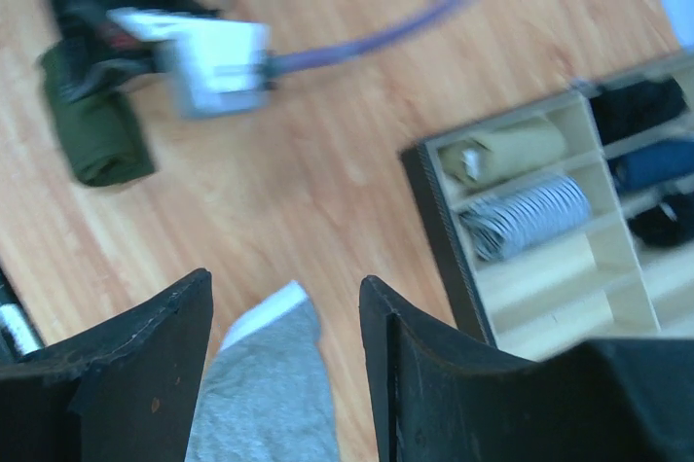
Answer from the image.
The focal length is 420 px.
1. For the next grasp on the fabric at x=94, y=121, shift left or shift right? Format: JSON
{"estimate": "left"}
